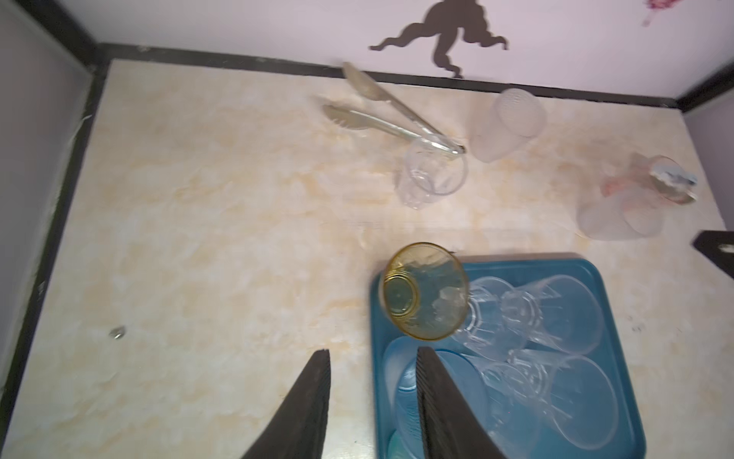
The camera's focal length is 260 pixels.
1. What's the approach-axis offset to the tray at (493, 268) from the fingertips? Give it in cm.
Roughly 25.8 centimetres ahead of the tips.
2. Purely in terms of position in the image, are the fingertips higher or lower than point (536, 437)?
In the image, the fingertips appear higher than point (536, 437).
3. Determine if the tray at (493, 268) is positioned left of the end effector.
No
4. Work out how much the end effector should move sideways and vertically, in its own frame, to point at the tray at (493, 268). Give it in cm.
Shift 19.0 centimetres to the right and 15.3 centimetres down.
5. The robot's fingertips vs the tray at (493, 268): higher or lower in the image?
The robot's fingertips are lower in the image.
